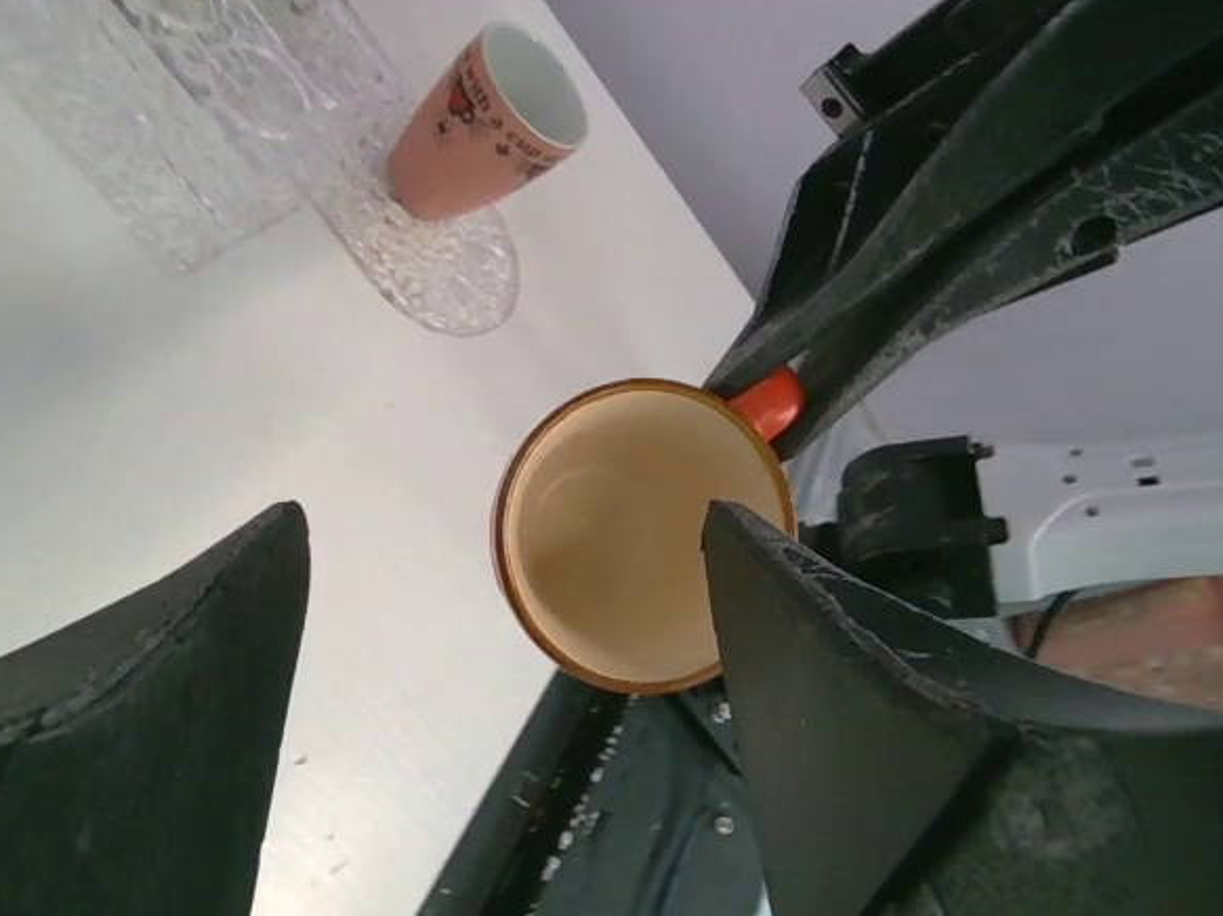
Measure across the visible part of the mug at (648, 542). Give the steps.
True size ≈ 6.3 cm
Endpoints: (648, 379), (648, 692)
Size in the image = 692 − 379 = 313 px
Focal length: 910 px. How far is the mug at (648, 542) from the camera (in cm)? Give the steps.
Depth = focal length × true size / size in the image = 910 × 6.3 / 313 = 18.3 cm
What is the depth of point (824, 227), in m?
0.226
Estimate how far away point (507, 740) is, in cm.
37.2
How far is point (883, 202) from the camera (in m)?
0.212
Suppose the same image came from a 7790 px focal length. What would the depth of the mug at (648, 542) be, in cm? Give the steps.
Depth = focal length × true size / size in the image = 7790 × 6.3 / 313 = 156.8 cm
